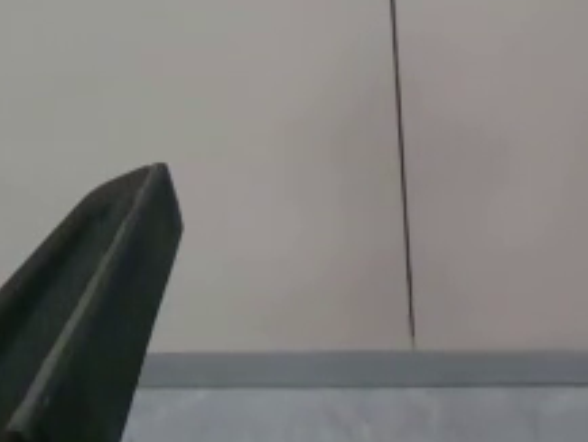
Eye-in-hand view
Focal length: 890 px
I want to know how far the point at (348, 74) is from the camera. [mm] 668 millimetres
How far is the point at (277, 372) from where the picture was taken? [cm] 96.5 centimetres
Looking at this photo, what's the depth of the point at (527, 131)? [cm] 68.0 centimetres
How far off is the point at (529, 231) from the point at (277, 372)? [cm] 34.7 centimetres
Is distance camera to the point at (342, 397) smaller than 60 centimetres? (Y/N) N
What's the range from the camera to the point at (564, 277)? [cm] 77.4 centimetres
